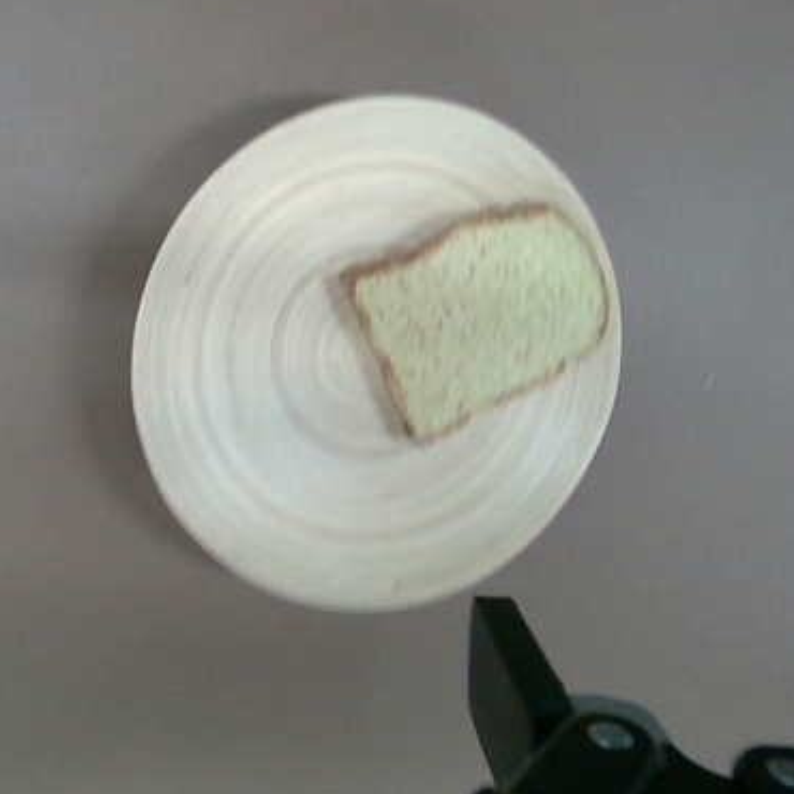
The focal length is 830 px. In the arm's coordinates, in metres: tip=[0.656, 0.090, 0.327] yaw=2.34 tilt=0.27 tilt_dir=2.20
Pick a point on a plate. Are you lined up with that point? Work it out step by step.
Plate: pixel (282, 460)
Going straight down, the gripper lands at: (109, 372)
Offset right in the picture ≈ 0.099 m
Offset up in the picture ≈ -0.059 m
Picture right, in the arm's axes = (cos(yaw), sin(yaw)) = (cos(2.34), sin(2.34)) = (-0.696, 0.718)
Picture up, in the arm's axes = (-sin(yaw), cos(yaw)) = (-0.718, -0.696)
Move = offset right × picture right + offset up × picture up = 0.099 × (-0.696, 0.718) + (-0.059) × (-0.718, -0.696) = (-0.027, 0.112) m
New position = tip + move = (0.656, 0.090) + (-0.027, 0.112) = (0.629, 0.202) m
Length of the move = √((-0.027)² + 0.112²) = 0.115 m
Lined up (within 0.02 m)? 0.115 ≥ 0.02, so no
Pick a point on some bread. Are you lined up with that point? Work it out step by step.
Bread: pixel (477, 316)
Going straight down, the gripper lands at: (109, 372)
Offset right in the picture ≈ 0.215 m
Offset up in the picture ≈ 0.026 m
Picture right, in the arm's axes = (cos(yaw), sin(yaw)) = (cos(2.34), sin(2.34)) = (-0.696, 0.718)
Picture up, in the arm's axes = (-sin(yaw), cos(yaw)) = (-0.718, -0.696)
Move = offset right × picture right + offset up × picture up = 0.215 × (-0.696, 0.718) + 0.026 × (-0.718, -0.696) = (-0.168, 0.136) m
New position = tip + move = (0.656, 0.090) + (-0.168, 0.136) = (0.488, 0.226) m
Length of the move = √((-0.168)² + 0.136²) = 0.216 m
Lined up (within 0.02 m)? 0.216 ≥ 0.02, so no
